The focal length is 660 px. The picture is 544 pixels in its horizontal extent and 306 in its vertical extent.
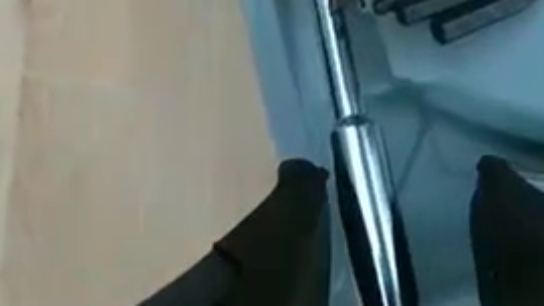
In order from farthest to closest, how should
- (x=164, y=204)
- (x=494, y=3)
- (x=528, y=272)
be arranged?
(x=164, y=204) → (x=494, y=3) → (x=528, y=272)

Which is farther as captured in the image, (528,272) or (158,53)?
(158,53)

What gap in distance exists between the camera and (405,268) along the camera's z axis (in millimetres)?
107

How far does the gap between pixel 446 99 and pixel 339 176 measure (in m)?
0.026

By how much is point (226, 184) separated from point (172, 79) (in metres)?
0.029

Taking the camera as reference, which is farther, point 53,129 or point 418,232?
point 53,129

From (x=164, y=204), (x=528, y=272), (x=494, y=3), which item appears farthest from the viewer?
(x=164, y=204)

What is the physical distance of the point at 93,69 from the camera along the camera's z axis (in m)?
0.167

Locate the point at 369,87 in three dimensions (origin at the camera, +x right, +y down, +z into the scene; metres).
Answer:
(0.019, -0.012, 0.122)

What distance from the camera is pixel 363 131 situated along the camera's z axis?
0.361 feet

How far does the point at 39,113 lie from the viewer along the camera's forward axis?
0.557 feet

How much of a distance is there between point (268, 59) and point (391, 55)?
2.3 cm

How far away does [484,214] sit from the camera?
9.1 cm

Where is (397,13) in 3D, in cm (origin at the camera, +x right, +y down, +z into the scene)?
(2.3, -2.6, 11.7)

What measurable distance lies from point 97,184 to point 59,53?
3.5cm

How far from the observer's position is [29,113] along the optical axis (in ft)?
0.559

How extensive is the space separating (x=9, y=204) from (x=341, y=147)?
9.6 centimetres

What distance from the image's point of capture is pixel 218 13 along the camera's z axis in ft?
0.520

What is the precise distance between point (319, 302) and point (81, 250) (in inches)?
3.58

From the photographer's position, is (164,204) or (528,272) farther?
(164,204)

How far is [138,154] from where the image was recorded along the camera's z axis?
16.1 centimetres

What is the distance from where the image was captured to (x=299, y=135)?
0.379ft

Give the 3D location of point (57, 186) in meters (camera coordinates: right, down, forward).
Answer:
(-0.051, 0.007, 0.166)
